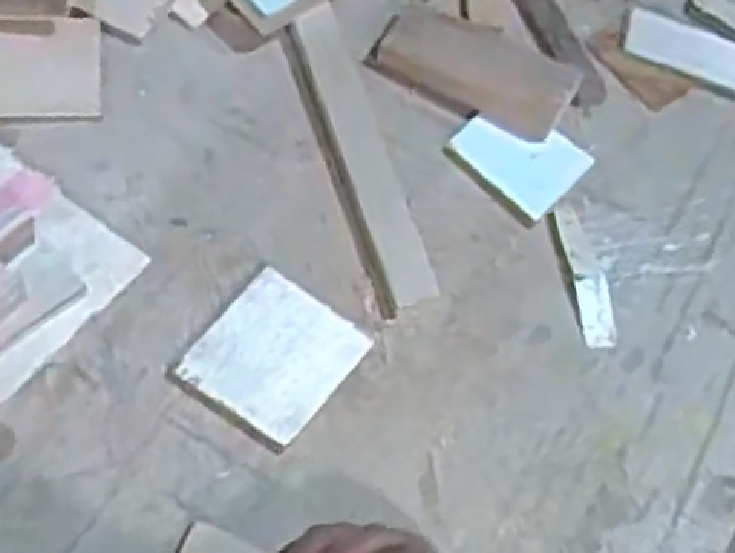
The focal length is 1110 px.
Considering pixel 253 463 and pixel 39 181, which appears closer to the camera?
pixel 253 463

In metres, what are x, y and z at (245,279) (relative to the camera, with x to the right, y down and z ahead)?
(-0.067, 0.002, 0.611)

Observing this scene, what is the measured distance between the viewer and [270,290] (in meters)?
0.609

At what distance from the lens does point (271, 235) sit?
62.9 centimetres

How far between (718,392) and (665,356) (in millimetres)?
36

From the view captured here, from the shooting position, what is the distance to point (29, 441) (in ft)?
1.817

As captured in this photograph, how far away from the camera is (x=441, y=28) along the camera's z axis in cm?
71.6

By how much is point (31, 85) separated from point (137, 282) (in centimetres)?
14.3

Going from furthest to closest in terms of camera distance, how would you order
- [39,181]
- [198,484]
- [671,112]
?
[671,112] → [39,181] → [198,484]

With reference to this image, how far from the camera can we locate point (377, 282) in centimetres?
62.7

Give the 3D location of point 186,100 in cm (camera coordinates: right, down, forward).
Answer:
(-10.9, -10.6, 66.3)

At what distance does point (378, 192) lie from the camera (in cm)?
66.0

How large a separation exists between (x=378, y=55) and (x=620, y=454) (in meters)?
0.288

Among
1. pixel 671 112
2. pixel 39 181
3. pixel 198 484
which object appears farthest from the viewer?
pixel 671 112

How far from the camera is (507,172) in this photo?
2.208 ft

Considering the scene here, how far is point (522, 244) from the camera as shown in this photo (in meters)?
0.656

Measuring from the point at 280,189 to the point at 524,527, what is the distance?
0.236 m

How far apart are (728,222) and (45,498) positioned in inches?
16.98

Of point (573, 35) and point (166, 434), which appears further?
point (573, 35)

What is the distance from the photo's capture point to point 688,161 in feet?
2.309

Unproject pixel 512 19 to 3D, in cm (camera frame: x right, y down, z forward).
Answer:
(9.6, -17.2, 73.7)

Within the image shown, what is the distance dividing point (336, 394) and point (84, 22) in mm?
278

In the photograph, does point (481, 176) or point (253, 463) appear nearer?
point (253, 463)
